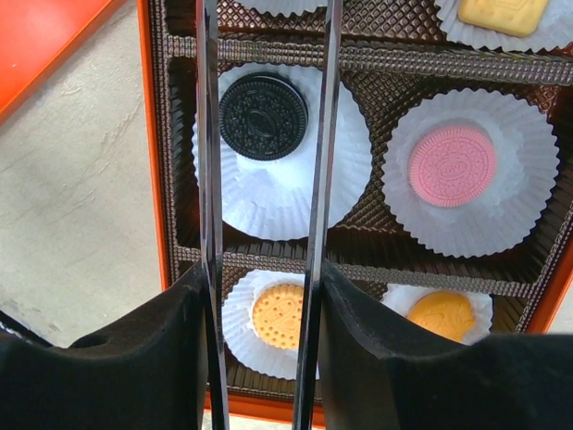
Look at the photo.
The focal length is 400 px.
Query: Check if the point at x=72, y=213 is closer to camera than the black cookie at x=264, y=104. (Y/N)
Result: N
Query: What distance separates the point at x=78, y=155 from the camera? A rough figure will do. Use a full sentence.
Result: From the viewpoint of this photo, the point at x=78, y=155 is 0.24 m away.
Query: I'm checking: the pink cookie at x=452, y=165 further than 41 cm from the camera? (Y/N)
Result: N
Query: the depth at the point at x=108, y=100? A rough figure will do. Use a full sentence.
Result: The point at x=108, y=100 has a depth from the camera of 0.23 m.
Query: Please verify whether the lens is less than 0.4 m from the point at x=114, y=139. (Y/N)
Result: Y
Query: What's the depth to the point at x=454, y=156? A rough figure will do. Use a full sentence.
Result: The point at x=454, y=156 has a depth from the camera of 0.22 m.
